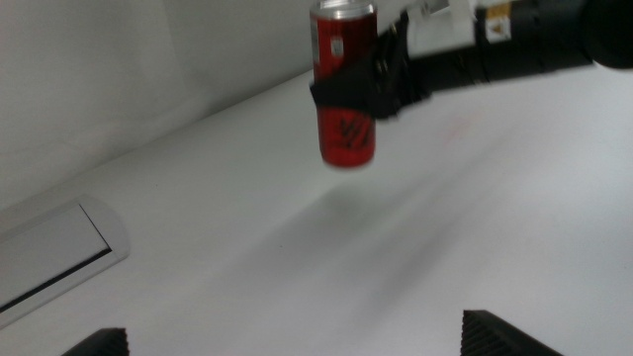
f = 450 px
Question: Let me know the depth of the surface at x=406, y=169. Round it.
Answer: Around 47 centimetres.

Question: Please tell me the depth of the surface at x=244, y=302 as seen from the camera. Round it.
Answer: Around 38 centimetres.

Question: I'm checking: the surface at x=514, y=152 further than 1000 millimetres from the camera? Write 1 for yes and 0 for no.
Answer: 0

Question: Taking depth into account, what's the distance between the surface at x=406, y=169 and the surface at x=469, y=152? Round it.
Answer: Around 8 centimetres.

